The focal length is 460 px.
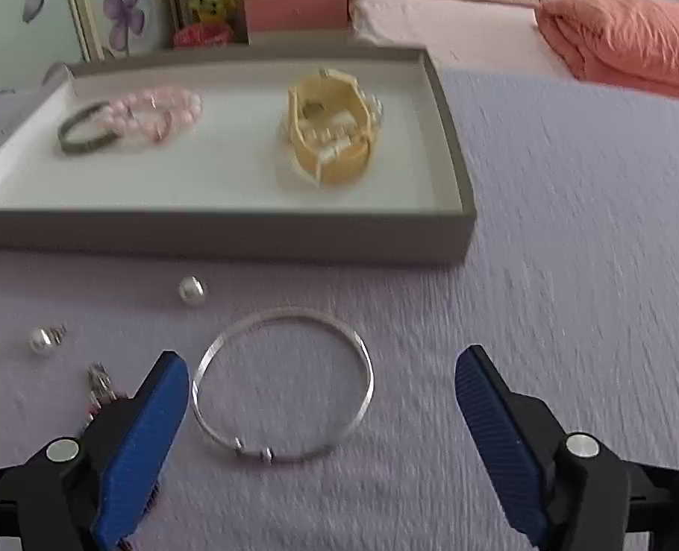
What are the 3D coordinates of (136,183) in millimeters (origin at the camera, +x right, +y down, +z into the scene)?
(-129, -57, 267)

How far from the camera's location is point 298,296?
20.9 centimetres

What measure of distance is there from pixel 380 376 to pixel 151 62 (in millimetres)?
328

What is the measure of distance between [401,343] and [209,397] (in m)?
0.082

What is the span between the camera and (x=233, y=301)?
0.207 metres

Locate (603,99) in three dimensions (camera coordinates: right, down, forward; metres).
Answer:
(0.246, -0.156, 0.352)

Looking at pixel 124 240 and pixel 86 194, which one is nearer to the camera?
pixel 124 240

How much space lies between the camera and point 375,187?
25.8 cm

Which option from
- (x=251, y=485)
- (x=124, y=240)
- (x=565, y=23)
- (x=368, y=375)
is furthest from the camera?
(x=565, y=23)

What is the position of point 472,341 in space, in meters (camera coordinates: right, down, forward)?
(0.058, 0.029, 0.193)

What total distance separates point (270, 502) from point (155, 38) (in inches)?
83.60

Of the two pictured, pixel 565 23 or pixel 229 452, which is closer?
pixel 229 452

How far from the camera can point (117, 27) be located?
141.2 cm

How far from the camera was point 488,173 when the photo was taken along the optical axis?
0.272 m

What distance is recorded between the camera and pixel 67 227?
8.19 inches

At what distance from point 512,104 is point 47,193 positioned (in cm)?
35.7

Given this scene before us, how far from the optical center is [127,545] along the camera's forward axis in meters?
0.131

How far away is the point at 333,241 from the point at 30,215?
161mm

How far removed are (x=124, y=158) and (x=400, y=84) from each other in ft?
0.704

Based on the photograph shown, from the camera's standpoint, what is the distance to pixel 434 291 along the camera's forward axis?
0.211m

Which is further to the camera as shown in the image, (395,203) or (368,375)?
(395,203)

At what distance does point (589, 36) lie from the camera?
967mm

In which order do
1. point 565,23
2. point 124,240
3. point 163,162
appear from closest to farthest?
point 124,240 → point 163,162 → point 565,23
